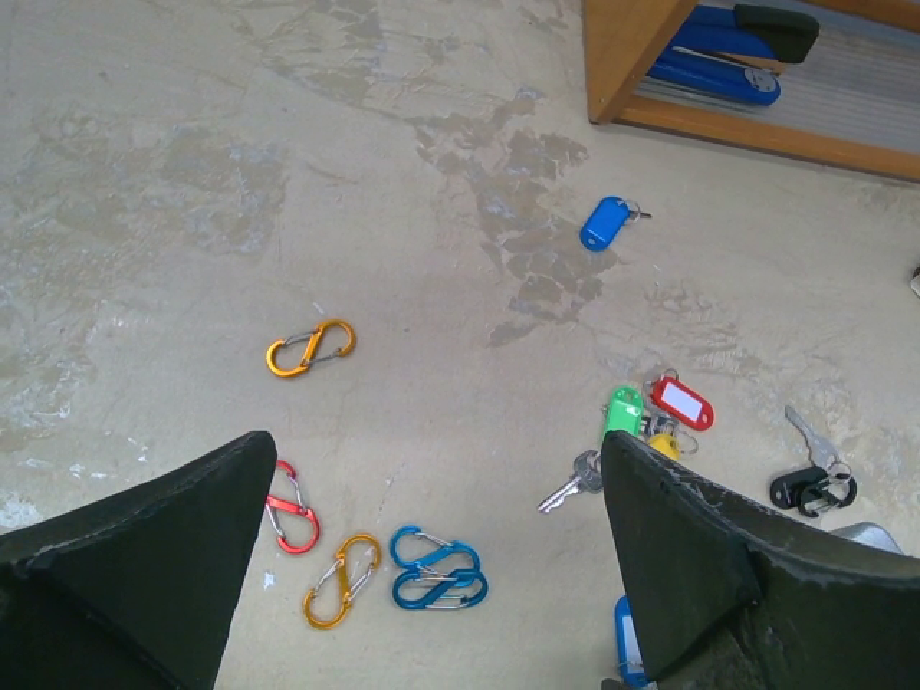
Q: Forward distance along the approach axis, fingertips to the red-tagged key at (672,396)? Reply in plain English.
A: 5.6 in forward.
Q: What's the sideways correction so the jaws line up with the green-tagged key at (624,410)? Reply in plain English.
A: It comes to 4.3 in right.
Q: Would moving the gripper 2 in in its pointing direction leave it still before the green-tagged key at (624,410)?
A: Yes.
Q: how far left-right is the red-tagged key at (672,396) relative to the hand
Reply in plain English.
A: For the red-tagged key at (672,396): 5.7 in right.
